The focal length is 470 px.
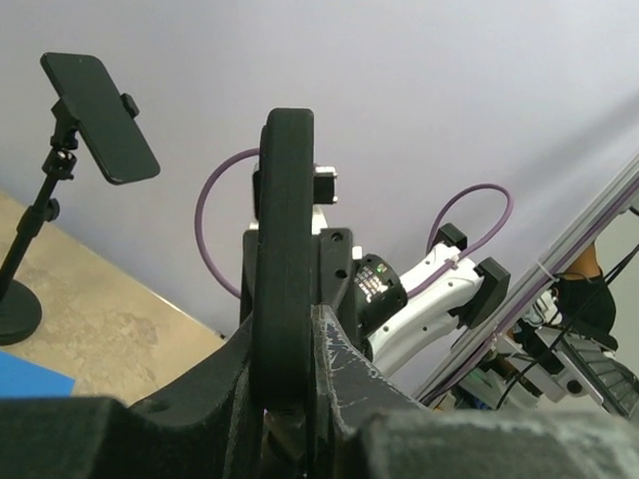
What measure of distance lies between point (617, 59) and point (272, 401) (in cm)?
80.5

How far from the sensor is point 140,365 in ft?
2.100

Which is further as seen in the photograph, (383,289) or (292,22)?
(292,22)

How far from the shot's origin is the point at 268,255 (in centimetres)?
10.0

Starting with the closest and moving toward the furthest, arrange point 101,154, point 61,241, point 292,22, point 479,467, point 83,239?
point 479,467, point 101,154, point 292,22, point 61,241, point 83,239

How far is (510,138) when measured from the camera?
732 millimetres

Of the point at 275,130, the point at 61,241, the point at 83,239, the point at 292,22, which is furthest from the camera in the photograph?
the point at 83,239

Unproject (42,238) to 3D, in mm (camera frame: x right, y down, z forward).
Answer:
(-432, -2, 725)

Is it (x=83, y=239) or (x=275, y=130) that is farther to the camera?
(x=83, y=239)

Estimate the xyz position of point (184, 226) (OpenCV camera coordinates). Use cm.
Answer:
(-23.5, -2.3, 81.2)

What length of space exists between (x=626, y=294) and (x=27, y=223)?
2923 mm

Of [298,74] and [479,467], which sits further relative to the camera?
[298,74]

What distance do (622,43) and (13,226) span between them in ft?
3.121

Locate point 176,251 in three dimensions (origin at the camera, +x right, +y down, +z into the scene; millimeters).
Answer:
(-253, 21, 827)

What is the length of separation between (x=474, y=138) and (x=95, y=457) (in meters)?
0.770

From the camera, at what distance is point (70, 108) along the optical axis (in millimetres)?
443

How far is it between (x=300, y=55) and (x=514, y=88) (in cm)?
33.2

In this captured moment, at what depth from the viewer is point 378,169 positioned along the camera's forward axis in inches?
29.94

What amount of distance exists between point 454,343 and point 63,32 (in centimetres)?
83.9

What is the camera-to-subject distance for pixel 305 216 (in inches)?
4.10

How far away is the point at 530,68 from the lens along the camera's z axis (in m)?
0.699

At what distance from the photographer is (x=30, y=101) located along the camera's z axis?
76.4 cm

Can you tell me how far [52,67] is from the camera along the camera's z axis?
1.468 feet
